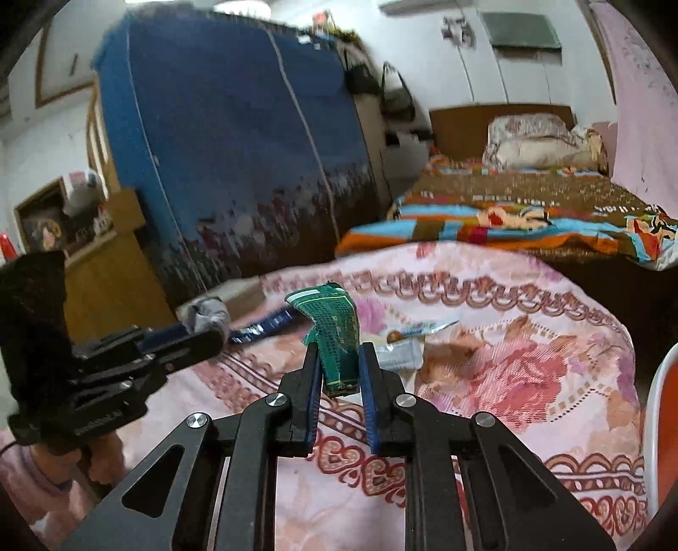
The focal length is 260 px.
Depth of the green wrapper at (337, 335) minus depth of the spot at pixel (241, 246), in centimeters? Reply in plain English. That's about -79.4 centimetres.
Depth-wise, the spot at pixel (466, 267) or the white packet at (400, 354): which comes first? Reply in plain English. The white packet at (400, 354) is nearer the lens.
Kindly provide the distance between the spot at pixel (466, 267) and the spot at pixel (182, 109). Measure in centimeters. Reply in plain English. My estimate is 96.3 centimetres.
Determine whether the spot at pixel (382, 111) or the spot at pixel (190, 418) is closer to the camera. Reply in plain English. The spot at pixel (190, 418) is closest.
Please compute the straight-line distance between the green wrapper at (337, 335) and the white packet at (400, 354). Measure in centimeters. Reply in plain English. The distance is about 8.0 centimetres.
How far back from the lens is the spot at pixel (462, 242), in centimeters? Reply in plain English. Depth: 56.6 centimetres.
